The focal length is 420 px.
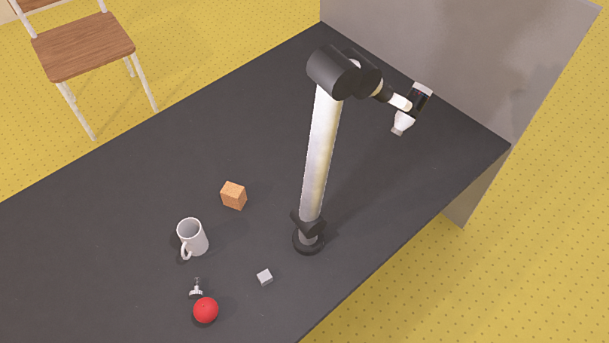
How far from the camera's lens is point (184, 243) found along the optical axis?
1.20 meters

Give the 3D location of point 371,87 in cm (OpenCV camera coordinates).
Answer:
(13.8, -17.2, 87.8)

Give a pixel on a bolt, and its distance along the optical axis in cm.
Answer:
(196, 290), 117.9 cm

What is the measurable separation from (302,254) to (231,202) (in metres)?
0.28

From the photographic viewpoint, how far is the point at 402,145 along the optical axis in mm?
1527

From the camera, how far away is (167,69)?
2.72 meters

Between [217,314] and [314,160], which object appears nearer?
[314,160]

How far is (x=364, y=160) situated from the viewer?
1.49m

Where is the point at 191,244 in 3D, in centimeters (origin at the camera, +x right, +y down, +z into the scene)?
(-32.8, 21.2, 121.6)

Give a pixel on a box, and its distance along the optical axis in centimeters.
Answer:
[233, 195], 131.6 centimeters

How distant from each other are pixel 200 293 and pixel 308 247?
334 millimetres

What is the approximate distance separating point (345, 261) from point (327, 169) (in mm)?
392

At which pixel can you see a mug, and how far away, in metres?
[193,243], 1.214 metres

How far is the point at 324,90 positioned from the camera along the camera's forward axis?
79.8 cm

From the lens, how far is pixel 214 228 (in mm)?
1334

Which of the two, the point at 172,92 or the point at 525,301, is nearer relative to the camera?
the point at 525,301

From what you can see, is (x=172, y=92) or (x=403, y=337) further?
(x=172, y=92)

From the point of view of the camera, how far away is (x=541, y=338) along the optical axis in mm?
1739

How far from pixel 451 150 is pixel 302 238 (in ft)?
2.14

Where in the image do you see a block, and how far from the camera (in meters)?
[265, 277], 1.209 meters

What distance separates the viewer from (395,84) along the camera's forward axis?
5.623ft
